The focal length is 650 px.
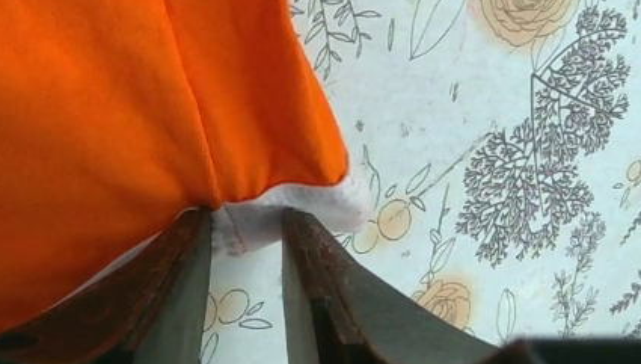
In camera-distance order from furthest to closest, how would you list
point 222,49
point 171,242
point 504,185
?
point 504,185 → point 222,49 → point 171,242

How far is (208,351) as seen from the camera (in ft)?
0.553

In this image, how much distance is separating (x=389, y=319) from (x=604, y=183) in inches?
6.68

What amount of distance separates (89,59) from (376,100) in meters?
0.076

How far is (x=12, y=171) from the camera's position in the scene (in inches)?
4.76

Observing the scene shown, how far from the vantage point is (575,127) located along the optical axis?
0.702 feet

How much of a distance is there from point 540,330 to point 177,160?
158 mm

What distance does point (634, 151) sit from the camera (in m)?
0.234

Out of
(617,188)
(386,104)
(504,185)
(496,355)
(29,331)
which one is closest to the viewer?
(496,355)

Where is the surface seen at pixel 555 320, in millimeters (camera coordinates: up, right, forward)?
(-49, 82, 242)

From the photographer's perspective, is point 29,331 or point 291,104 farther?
point 291,104

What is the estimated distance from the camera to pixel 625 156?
23.2 cm

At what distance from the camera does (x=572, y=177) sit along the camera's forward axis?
22.1 cm

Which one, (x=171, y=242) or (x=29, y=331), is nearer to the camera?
(x=29, y=331)

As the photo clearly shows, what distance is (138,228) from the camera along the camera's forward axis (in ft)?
0.457

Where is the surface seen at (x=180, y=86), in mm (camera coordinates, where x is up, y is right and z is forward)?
(20, -29, 132)

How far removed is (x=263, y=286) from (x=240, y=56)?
0.063 m

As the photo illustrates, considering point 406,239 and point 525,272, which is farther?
point 525,272

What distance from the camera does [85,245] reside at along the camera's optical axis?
135mm

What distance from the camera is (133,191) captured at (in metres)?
0.134

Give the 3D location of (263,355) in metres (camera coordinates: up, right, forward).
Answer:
(-0.047, -0.016, 0.178)

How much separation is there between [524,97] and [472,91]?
21 millimetres

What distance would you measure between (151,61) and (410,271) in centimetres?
10.5
